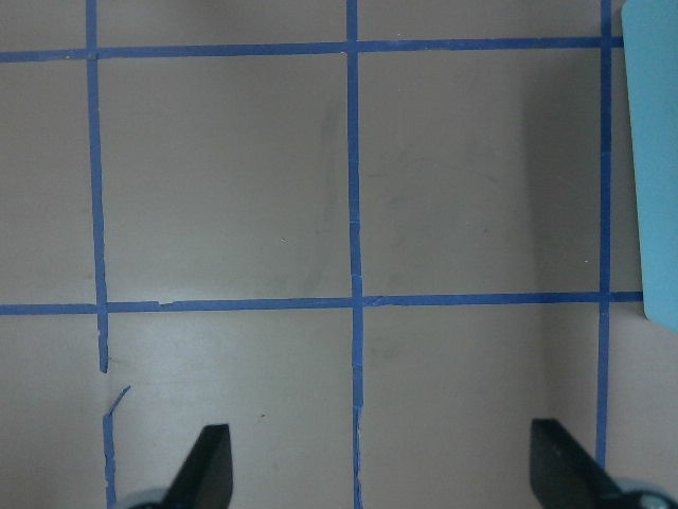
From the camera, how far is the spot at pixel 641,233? 46.6 cm.
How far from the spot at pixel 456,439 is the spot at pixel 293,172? My estimate is 30.6 cm.
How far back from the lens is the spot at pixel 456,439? About 48.8 cm from the camera.
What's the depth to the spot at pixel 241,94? It's about 46.1 cm away.
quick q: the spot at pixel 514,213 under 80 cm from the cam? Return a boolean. True
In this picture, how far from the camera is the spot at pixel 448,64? It's 45.9 cm away.
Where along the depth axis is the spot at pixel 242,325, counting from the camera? The depth is 47.9 cm.
